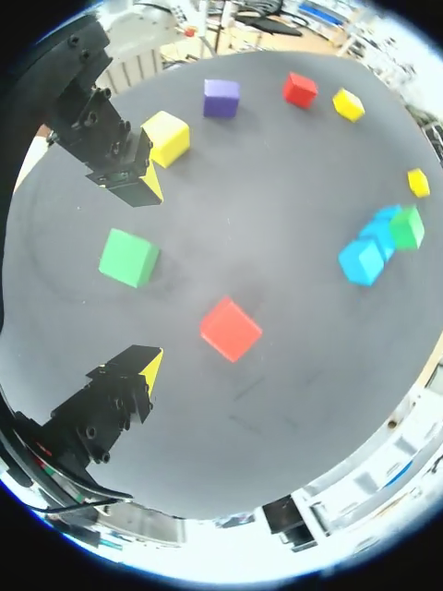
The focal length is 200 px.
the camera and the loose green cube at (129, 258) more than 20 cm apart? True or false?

False.

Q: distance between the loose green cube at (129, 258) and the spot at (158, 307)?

5.0 cm.

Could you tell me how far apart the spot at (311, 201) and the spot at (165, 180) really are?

12.8 cm.

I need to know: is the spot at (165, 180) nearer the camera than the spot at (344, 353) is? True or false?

True.

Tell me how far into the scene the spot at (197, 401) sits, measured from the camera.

15.5 cm.

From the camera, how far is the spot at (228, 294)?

15.1 cm.

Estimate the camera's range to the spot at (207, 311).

14.9 cm.

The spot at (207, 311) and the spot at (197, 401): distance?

8.8 cm.

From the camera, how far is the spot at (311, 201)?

15.6 cm.

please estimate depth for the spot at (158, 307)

14.4 cm.

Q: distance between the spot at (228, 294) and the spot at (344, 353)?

14.5 cm.

